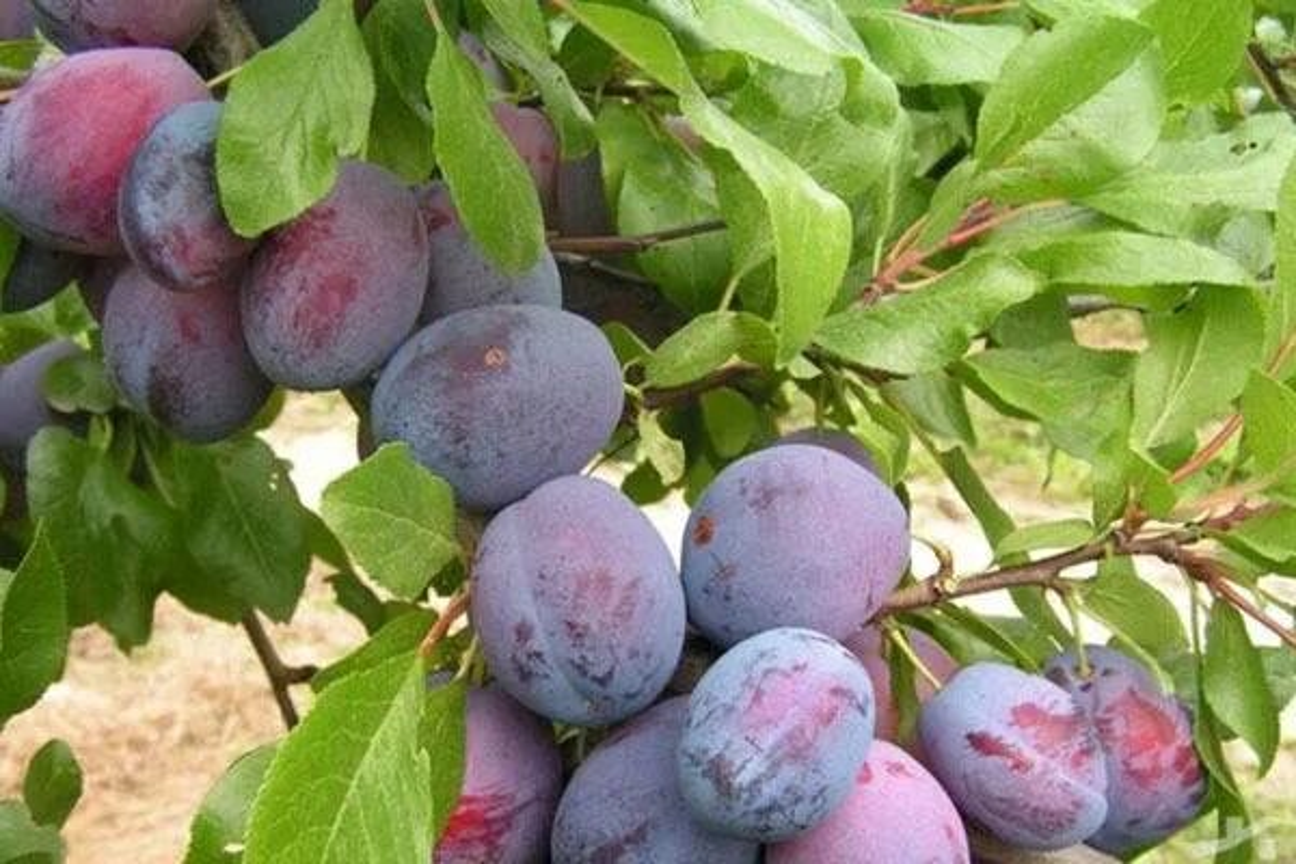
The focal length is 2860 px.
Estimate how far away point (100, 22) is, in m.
0.591
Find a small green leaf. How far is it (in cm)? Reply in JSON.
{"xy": [929, 318], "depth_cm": 59.8}
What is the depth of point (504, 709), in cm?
55.4
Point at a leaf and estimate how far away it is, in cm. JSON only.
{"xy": [482, 165], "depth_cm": 57.0}
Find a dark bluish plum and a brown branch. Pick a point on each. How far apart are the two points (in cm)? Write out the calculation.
Dark bluish plum: at (502, 400), depth ≈ 55.6 cm
Brown branch: at (631, 240), depth ≈ 64.5 cm
Gap in the image plane ≈ 4.4 cm
Depth gap = 64.5 - 55.6 = 8.9 cm
Total distance = √(gap in the image plane² + depth gap²) = √(4.4² + 8.9²) = 9.9 cm
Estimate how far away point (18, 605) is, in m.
0.617
